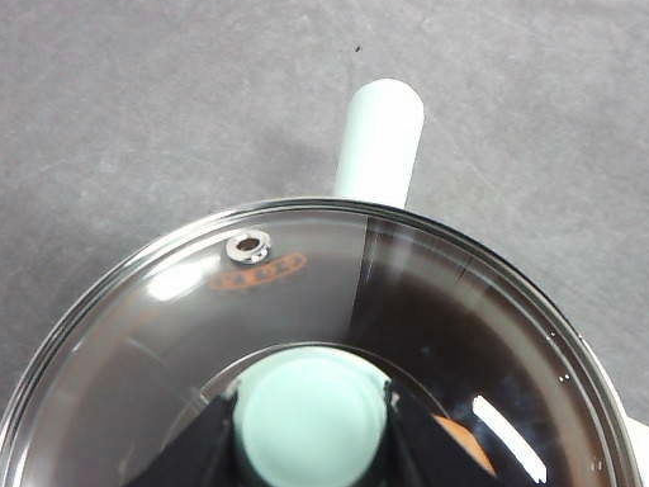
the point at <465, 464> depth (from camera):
8.6 cm.
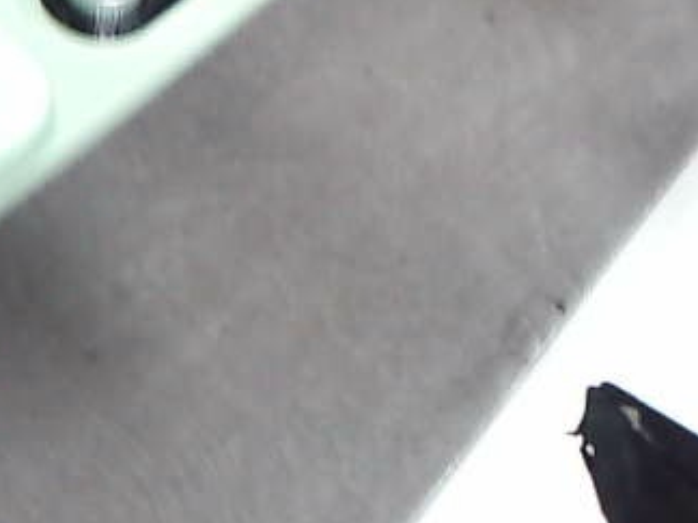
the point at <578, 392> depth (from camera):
46.4 cm.
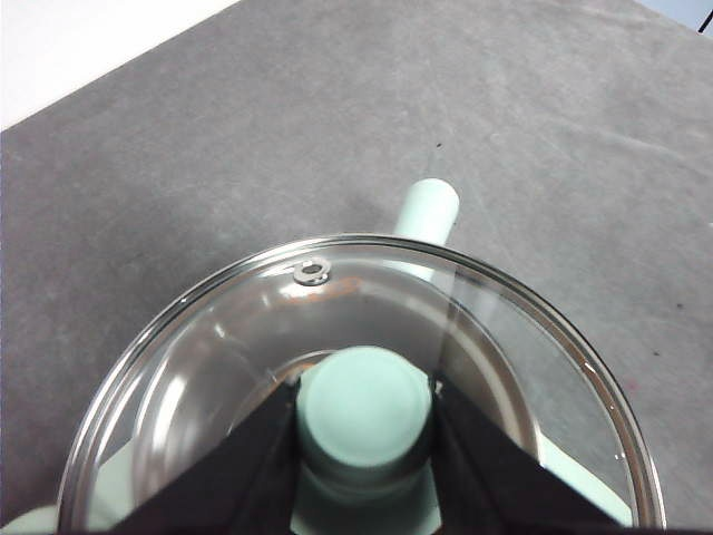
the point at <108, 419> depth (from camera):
15.0 cm.
